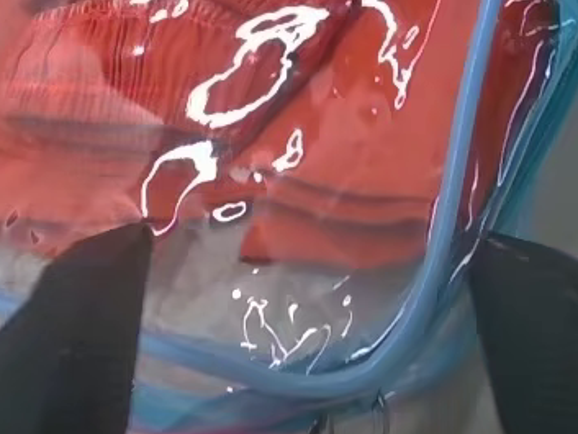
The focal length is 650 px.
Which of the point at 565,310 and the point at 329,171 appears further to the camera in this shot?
the point at 329,171

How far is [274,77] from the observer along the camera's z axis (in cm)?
13.9

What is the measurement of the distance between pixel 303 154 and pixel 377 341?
0.133 ft

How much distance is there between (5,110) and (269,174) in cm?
8.3

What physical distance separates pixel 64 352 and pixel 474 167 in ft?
0.25

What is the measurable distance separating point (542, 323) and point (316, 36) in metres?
0.08

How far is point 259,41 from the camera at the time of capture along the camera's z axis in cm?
14.2

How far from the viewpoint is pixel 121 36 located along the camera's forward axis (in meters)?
0.16

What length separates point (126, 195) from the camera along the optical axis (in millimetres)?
146

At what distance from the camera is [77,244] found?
0.306 ft

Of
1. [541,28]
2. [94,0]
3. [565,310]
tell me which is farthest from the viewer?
[94,0]

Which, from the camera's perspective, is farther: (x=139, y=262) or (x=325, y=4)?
(x=325, y=4)

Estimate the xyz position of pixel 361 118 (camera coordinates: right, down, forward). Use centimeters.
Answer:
(1.4, -1.9, 12.6)

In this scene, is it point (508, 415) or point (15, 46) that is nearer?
point (508, 415)

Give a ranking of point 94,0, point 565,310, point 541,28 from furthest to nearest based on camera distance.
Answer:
point 94,0, point 541,28, point 565,310

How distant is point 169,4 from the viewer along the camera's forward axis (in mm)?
152

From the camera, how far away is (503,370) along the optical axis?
0.287 ft

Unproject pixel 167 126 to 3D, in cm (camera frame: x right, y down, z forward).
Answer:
(-2.8, -2.1, 14.6)

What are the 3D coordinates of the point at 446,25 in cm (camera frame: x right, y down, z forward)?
(2.9, -3.6, 12.2)

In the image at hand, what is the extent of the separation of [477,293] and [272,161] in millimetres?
55

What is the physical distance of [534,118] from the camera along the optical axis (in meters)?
0.12

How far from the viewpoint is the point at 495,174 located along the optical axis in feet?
0.38
